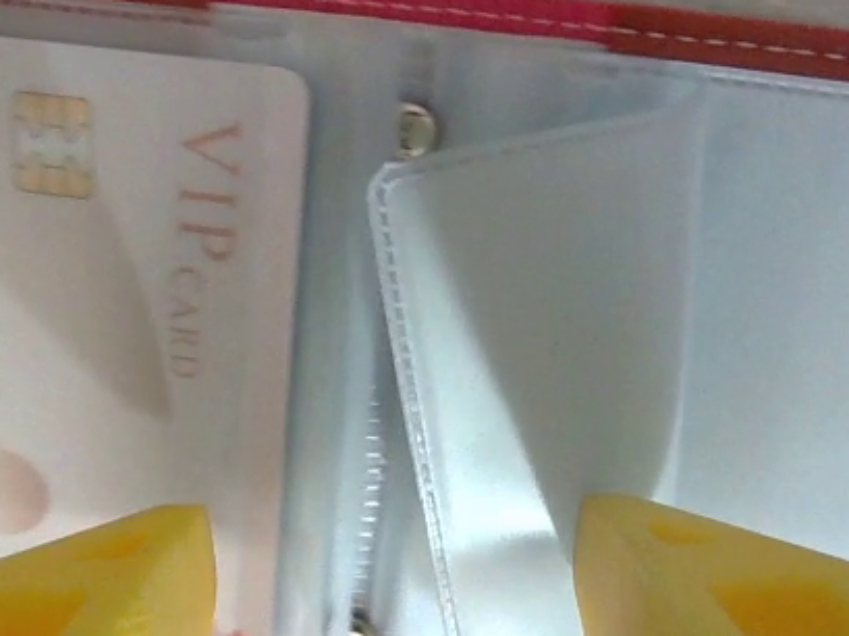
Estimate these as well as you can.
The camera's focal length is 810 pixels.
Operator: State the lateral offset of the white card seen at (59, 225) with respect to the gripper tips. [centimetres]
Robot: Left: 4.0 cm
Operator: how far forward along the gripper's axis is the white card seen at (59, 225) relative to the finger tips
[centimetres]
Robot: About 1.8 cm
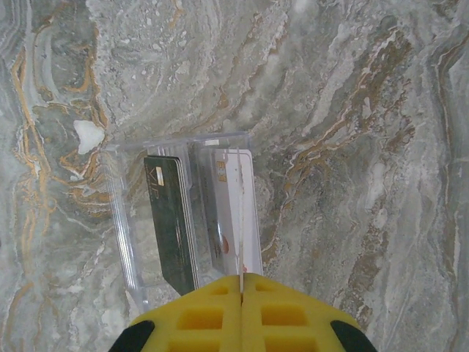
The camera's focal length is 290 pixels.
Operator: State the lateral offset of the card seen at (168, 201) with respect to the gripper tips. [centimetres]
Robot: Left: 3.9 cm
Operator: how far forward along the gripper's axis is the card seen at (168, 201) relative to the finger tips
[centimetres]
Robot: About 7.2 cm
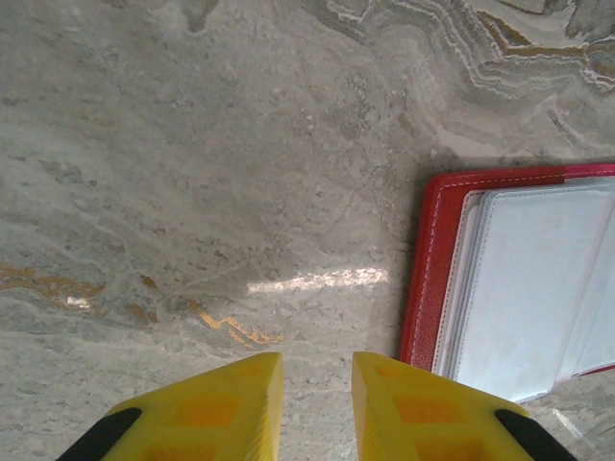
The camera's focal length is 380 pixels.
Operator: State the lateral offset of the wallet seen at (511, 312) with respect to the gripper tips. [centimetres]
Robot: Right: 7.2 cm
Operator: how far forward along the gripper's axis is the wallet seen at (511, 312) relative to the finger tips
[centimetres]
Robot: About 4.3 cm
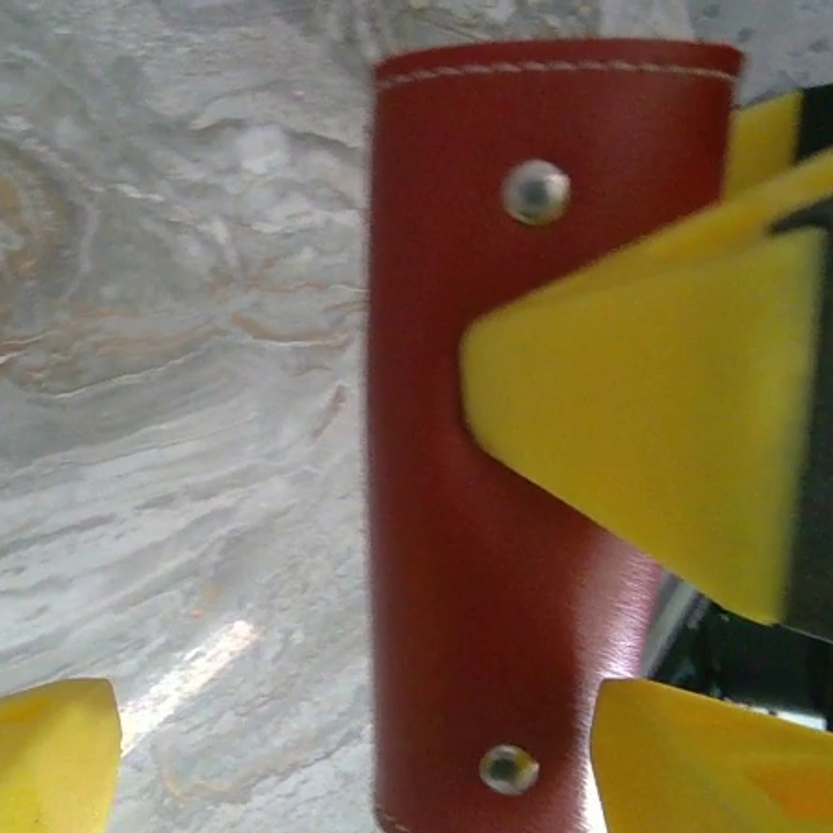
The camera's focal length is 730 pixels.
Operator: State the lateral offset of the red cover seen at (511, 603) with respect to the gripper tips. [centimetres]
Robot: Right: 1.9 cm
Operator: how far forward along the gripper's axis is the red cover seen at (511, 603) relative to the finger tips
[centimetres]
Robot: About 0.5 cm
